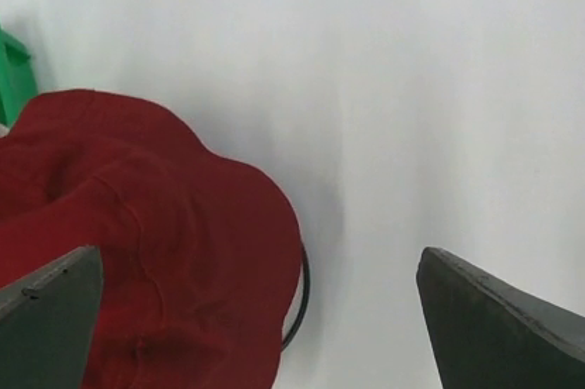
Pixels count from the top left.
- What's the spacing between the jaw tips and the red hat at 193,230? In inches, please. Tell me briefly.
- The fingertips are 4.8 inches from the red hat at 193,230.
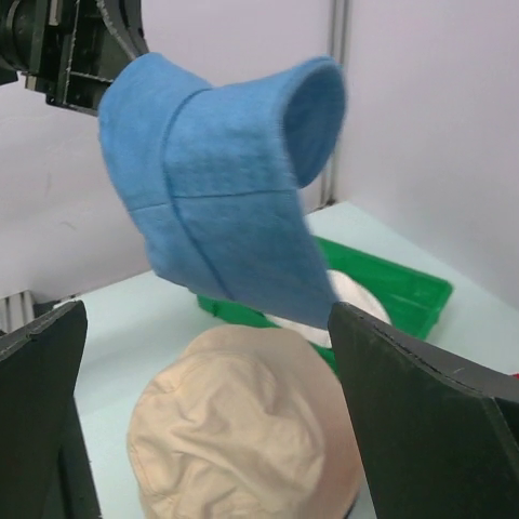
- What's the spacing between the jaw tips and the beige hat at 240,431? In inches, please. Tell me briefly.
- The fingertips are 8.4 inches from the beige hat at 240,431.
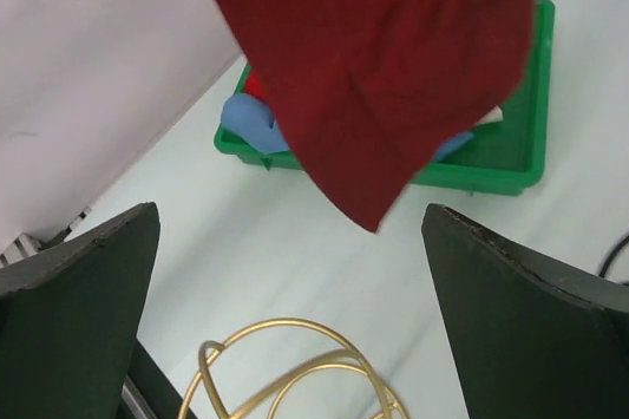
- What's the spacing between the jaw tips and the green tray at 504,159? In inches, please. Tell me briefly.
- The fingertips are 16.9 inches from the green tray.
